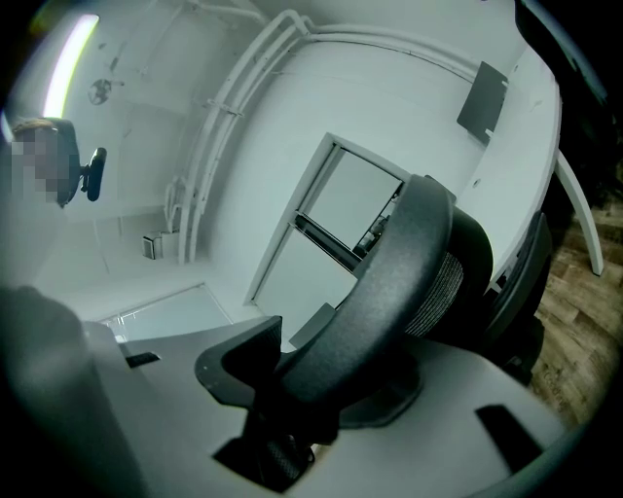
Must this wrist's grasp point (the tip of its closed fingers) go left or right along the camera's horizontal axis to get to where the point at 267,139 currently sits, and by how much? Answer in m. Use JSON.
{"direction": "left", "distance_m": 0.410}

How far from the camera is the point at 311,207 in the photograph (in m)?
1.298

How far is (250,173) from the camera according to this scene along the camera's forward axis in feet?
4.381

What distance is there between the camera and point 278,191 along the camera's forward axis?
1.209m

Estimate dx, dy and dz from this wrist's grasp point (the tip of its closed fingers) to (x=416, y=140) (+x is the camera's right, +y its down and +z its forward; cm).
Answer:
(65.8, -71.4, 57.3)

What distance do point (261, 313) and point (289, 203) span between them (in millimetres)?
1491

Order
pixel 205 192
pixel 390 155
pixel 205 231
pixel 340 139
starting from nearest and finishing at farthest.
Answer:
pixel 390 155 < pixel 340 139 < pixel 205 192 < pixel 205 231

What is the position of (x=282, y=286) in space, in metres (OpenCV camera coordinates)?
(-0.313, 0.438, 1.563)

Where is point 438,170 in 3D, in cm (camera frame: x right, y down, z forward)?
(76.3, -45.6, 65.9)

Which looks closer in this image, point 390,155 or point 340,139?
point 390,155

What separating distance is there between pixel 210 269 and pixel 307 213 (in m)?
1.693

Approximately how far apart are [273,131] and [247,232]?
3.390 ft

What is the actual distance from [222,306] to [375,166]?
7.253 feet

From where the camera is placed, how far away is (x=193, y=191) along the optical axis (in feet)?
4.257

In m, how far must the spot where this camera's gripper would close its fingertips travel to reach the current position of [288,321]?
1.758

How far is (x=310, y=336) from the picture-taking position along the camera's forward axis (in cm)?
124.9

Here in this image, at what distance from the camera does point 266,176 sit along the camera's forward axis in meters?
1.250

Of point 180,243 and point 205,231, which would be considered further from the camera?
point 205,231

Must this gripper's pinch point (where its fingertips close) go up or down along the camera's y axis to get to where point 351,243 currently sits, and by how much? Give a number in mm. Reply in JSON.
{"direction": "up", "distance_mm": 77}

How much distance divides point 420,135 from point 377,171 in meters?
0.397

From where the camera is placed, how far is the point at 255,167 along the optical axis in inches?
50.97

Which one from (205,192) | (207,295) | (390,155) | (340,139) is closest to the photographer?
(390,155)

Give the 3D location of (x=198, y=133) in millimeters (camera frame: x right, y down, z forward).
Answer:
(-1358, -1357, 1236)

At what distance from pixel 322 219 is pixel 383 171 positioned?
2.041ft

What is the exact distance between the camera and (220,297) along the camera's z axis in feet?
5.579

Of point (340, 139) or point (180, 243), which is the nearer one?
point (340, 139)

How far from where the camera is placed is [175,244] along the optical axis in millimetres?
1666
